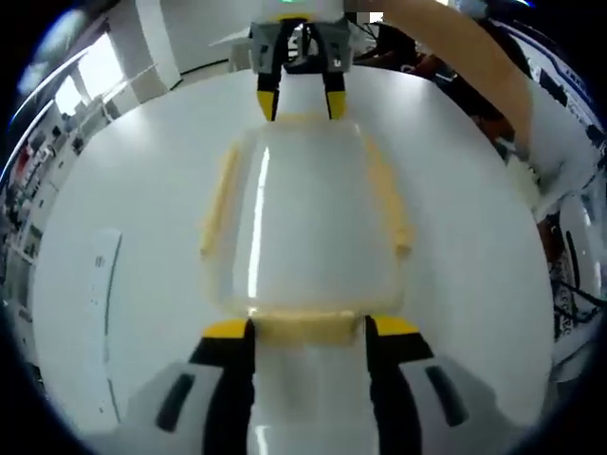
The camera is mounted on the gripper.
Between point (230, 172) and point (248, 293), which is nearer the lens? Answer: point (248, 293)
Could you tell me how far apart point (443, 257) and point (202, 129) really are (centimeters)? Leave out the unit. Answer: 32
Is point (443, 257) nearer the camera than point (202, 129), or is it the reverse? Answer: point (443, 257)
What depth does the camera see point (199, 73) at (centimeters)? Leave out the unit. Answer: 282
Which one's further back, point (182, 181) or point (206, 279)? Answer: point (182, 181)
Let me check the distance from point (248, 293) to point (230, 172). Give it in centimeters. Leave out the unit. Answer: 12
